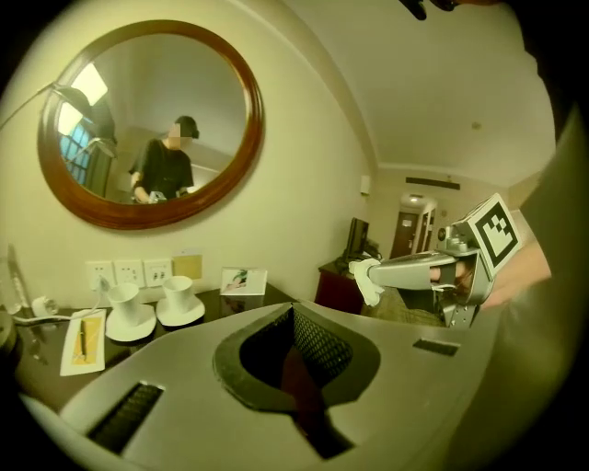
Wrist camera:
Given the scrap at 369,281 and the spot at 397,252, the farther one from the lens is the spot at 397,252.
Seen from the camera, the spot at 280,275 lies at a depth of 0.8 m.
For the spot at 337,118 versus the spot at 357,130, closer to the camera is the spot at 337,118.
Of the spot at 384,125 and the spot at 416,209, the camera is farther from the spot at 416,209.
The distance from the camera to the spot at 343,201 is 1.4 m.
